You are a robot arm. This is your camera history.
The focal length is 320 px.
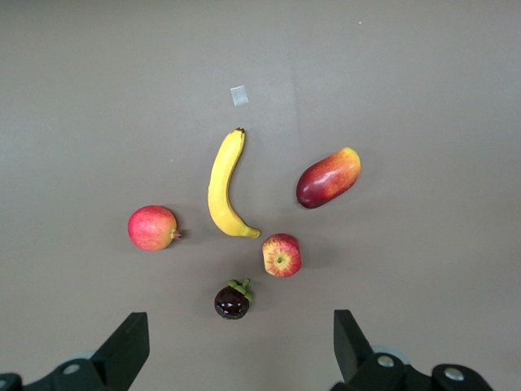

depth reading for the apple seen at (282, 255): 20 inches.
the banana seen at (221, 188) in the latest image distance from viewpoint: 21 inches.
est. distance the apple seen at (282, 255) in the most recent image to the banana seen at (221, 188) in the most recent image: 6 inches.
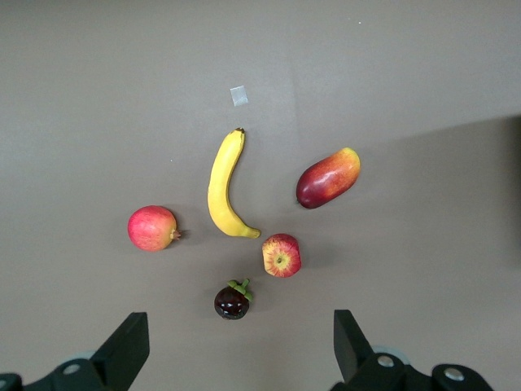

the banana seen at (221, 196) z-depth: 21 inches.
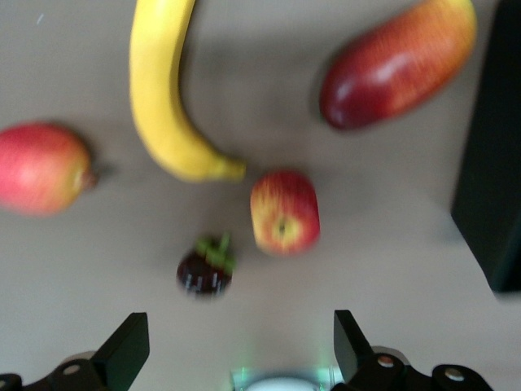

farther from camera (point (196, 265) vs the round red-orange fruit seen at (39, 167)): Point (196, 265).
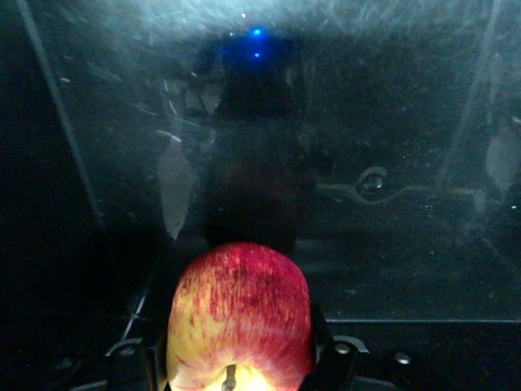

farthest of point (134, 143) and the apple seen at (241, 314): Point (134, 143).
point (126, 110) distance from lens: 6 inches.
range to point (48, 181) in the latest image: 6 inches.
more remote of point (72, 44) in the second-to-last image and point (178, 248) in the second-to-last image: Point (178, 248) in the second-to-last image.
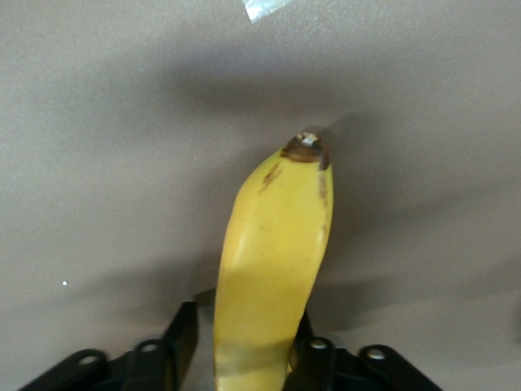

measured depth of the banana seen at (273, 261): 4 inches.
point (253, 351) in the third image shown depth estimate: 20 inches.
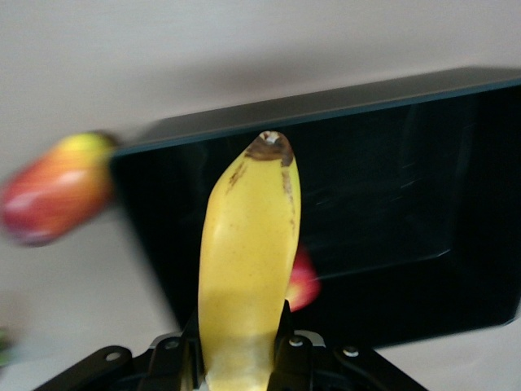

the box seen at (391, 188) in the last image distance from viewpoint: 13 inches.
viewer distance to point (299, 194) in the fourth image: 6 inches.
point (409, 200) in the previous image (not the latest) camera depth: 5 inches.
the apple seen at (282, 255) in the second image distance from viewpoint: 20 inches.
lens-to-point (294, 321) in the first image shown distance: 23 inches.
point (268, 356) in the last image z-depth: 5 inches.
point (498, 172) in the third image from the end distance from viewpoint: 6 inches.
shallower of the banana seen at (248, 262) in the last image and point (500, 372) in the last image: The banana seen at (248, 262) in the last image.
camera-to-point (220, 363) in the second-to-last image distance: 5 inches.
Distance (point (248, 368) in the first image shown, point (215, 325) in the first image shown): 4 inches.
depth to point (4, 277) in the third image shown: 16 inches.
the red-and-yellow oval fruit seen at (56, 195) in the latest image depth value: 10 inches.
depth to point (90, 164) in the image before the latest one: 5 inches.
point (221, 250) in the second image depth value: 23 inches.
